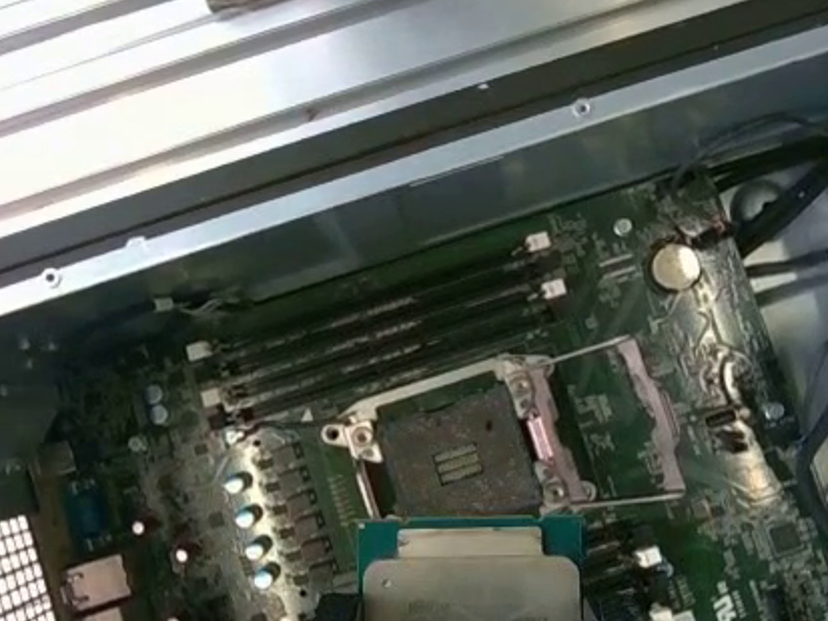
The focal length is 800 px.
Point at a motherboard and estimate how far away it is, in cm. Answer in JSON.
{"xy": [600, 345], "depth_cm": 33.6}
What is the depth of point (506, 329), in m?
0.34
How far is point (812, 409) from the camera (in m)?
0.35
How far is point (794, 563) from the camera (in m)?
0.33
